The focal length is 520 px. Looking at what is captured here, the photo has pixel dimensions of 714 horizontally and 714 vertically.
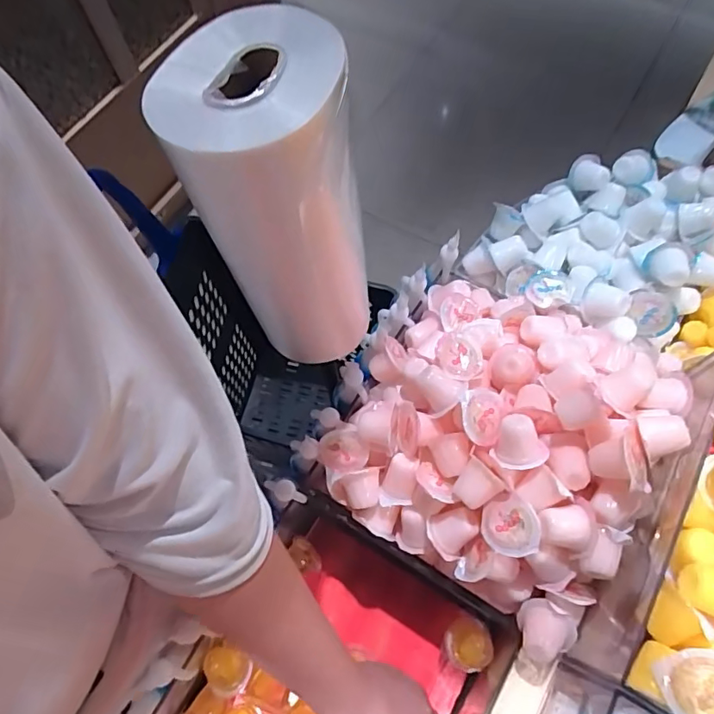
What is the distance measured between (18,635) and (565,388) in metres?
0.426

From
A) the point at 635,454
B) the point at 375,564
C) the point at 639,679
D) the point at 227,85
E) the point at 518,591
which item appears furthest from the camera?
the point at 375,564

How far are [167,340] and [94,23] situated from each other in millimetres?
1392

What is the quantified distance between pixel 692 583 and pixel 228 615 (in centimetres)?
31.1

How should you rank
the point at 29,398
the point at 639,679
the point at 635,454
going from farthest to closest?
the point at 635,454 → the point at 639,679 → the point at 29,398

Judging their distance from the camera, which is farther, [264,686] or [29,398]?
[264,686]

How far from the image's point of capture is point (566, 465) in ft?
1.451

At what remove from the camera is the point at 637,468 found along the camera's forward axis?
41.7 centimetres

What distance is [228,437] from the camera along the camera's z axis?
31.6 cm

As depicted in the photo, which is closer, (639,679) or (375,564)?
(639,679)

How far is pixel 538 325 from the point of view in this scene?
0.529m

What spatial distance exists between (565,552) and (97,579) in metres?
0.356

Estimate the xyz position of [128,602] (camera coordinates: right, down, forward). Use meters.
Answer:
(-0.169, 0.181, 0.386)

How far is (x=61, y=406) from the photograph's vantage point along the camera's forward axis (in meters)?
0.239

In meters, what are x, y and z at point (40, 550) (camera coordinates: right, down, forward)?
(-0.157, 0.096, 0.259)

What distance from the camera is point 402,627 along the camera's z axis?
57.6 centimetres

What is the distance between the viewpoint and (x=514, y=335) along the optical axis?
54.3 centimetres

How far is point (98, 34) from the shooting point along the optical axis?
4.291ft

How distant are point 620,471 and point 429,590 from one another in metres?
0.285

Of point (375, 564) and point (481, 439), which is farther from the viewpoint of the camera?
point (375, 564)

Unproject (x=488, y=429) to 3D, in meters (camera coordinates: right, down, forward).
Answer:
(0.119, 0.066, 0.472)

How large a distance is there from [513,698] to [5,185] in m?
0.521

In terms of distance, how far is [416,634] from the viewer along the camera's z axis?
0.573 metres
